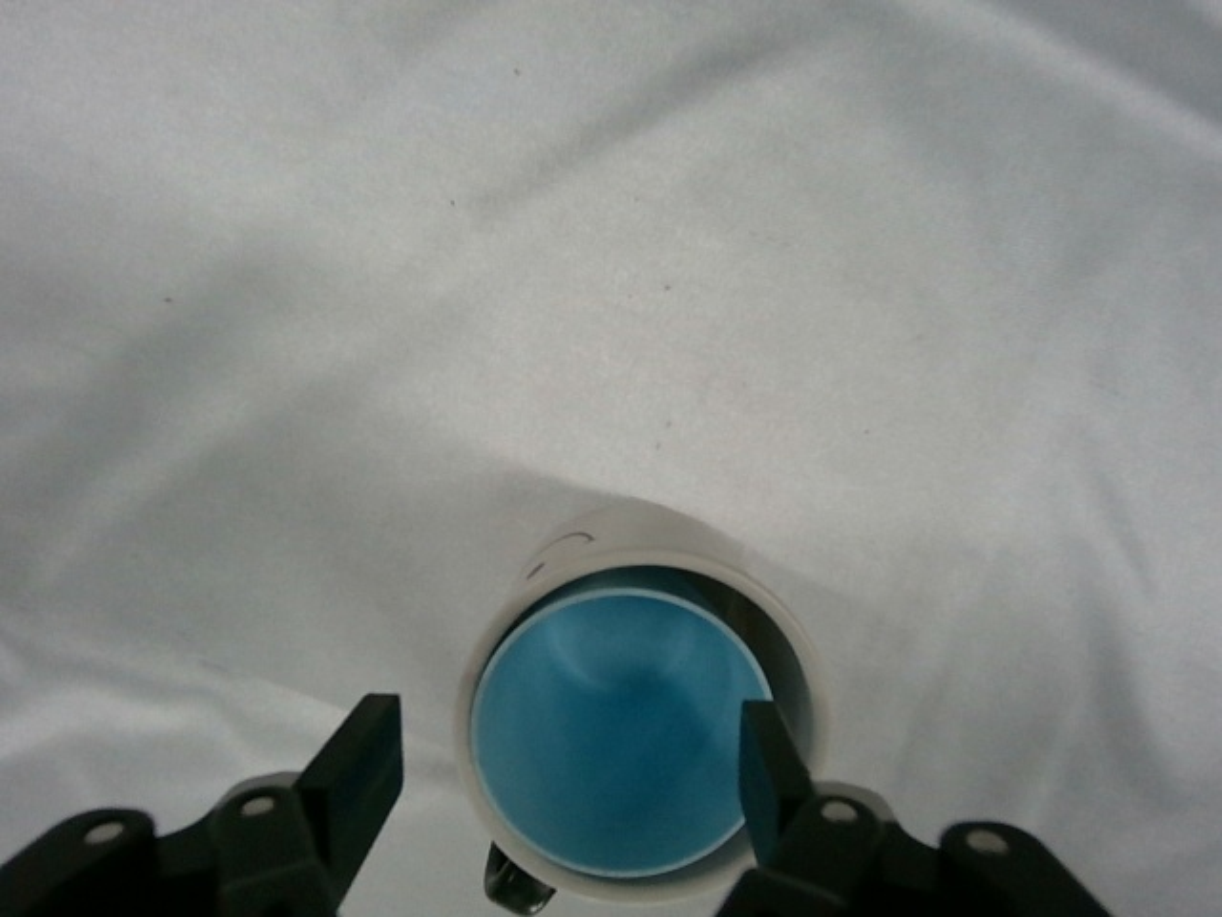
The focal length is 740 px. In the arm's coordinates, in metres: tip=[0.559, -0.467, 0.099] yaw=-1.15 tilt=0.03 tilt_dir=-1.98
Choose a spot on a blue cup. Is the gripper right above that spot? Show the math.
Blue cup: pixel (617, 686)
Where the gripper would land: (581, 624)
Error right in the image ≈ 0.012 m
Error up in the image ≈ -0.022 m
Image right, in the arm's axes = (cos(yaw), sin(yaw)) = (cos(-1.15), sin(-1.15)) = (0.408, -0.913)
Image up, in the arm's axes = (-sin(yaw), cos(yaw)) = (0.913, 0.408)
Move = error right × image right + error up × image up = 0.012 × (0.408, -0.913) + (-0.022) × (0.913, 0.408) = (-0.015, -0.020) m
Goal = tip + move = (0.559, -0.467) + (-0.015, -0.020) = (0.544, -0.487) m
Length of the move = √((-0.015)² + (-0.020)²) = 0.025 m
Lined up (within 0.02 m)? 0.025 ≥ 0.02, so no
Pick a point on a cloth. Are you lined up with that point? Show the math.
Cloth: pixel (379, 285)
Where the gripper would land: (581, 624)
Error right in the image ≈ -0.065 m
Error up in the image ≈ 0.114 m
Image right, in the arm's axes = (cos(yaw), sin(yaw)) = (cos(-1.15), sin(-1.15)) = (0.408, -0.913)
Image up, in the arm's axes = (-sin(yaw), cos(yaw)) = (0.913, 0.408)
Move = error right × image right + error up × image up = -0.065 × (0.408, -0.913) + 0.114 × (0.913, 0.408) = (0.078, 0.106) m
Goal = tip + move = (0.559, -0.467) + (0.078, 0.106) = (0.637, -0.361) m
Length of the move = √(0.078² + 0.106²) = 0.132 m
Lined up (within 0.02 m)? 0.132 ≥ 0.02, so no
